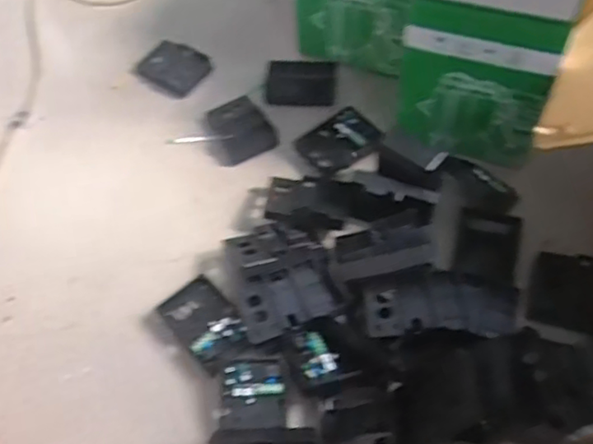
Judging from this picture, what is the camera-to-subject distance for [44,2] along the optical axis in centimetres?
124.5

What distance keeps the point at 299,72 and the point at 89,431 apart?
2.316 ft

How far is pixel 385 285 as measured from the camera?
0.823 m

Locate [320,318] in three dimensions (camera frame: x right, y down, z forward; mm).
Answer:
(31, 125, 801)

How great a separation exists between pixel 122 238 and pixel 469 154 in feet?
1.824

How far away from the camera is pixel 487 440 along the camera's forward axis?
2.424ft

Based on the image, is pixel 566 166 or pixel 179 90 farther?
pixel 179 90

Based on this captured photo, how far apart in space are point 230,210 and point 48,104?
406 mm

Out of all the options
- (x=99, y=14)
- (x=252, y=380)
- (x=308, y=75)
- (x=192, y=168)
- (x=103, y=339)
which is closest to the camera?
(x=252, y=380)

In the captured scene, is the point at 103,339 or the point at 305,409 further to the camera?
the point at 103,339

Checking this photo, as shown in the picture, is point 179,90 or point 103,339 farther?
point 179,90

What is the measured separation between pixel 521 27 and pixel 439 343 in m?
0.403

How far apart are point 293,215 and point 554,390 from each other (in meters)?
0.407

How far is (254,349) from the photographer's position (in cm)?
79.2

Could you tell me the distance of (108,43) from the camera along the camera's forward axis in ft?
3.935

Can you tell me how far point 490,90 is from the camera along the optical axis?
863mm

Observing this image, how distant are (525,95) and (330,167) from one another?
0.989 feet

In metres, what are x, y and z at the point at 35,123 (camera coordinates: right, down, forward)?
(-0.449, -0.169, 1.059)

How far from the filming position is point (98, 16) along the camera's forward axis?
1258 mm

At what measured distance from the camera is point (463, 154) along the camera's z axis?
986 millimetres

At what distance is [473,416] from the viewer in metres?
0.686

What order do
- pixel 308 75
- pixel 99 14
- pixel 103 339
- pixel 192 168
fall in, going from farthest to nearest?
pixel 99 14 > pixel 308 75 > pixel 192 168 > pixel 103 339

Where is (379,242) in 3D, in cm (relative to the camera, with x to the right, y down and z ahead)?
(11.1, 2.8, 83.9)
